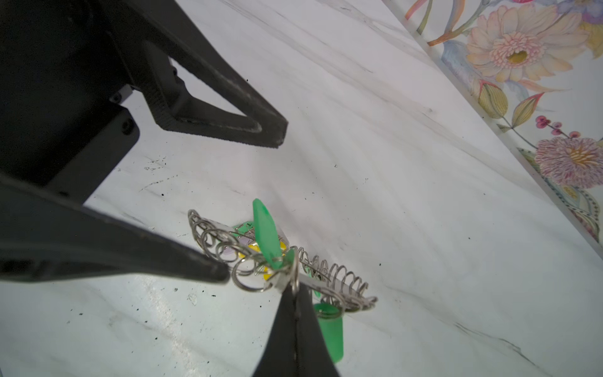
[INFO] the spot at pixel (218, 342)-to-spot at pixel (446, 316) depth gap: 0.039 m
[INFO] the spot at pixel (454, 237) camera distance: 0.310 m
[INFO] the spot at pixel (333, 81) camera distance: 0.353 m
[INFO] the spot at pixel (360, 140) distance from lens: 0.331 m
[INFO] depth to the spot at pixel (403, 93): 0.365 m
